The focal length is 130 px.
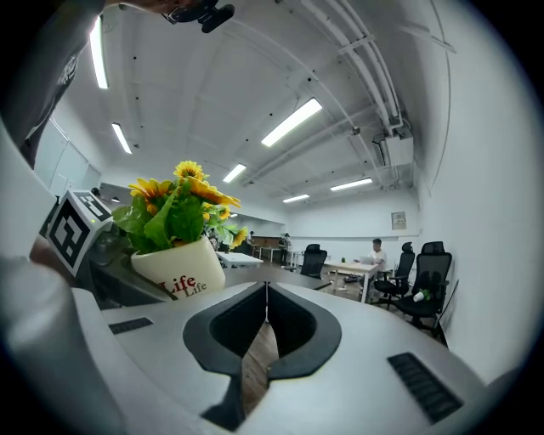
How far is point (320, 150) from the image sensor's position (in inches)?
118.67

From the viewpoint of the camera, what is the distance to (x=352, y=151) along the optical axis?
2795 mm

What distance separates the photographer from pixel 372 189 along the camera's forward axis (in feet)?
12.036

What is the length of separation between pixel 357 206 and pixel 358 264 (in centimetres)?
298.5

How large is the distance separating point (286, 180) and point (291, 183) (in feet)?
1.106

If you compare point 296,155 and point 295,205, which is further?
point 295,205

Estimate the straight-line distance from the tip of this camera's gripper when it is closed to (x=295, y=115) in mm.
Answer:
2086

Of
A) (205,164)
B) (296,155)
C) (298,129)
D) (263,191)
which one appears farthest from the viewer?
(263,191)

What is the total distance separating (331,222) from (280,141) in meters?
3.603

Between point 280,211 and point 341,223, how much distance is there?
2.903 metres

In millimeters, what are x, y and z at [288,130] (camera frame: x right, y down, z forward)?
(265, -1388, 1799)

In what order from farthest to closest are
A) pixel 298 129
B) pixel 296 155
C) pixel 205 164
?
pixel 205 164 → pixel 296 155 → pixel 298 129

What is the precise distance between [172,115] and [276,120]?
2.464 m

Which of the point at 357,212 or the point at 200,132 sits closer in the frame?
the point at 200,132

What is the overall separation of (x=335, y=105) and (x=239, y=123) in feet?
6.765

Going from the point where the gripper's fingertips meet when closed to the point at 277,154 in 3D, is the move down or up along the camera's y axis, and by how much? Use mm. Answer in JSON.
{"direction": "up", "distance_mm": 1870}

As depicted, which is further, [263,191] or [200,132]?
[263,191]

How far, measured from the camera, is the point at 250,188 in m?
5.510

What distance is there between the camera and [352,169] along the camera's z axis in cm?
342.7

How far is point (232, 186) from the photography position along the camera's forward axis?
5.038 metres

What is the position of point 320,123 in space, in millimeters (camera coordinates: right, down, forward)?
(1006, -1969, 2236)

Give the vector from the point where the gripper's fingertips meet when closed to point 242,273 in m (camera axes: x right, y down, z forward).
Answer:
(-0.275, 0.492, 1.056)

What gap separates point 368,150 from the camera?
2051 mm

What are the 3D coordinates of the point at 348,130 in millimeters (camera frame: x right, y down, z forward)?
(1593, -1808, 2115)

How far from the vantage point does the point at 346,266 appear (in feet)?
6.387

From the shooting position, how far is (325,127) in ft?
7.514

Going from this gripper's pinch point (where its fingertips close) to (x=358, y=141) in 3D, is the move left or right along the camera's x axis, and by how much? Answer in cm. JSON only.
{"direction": "right", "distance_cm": 205.5}
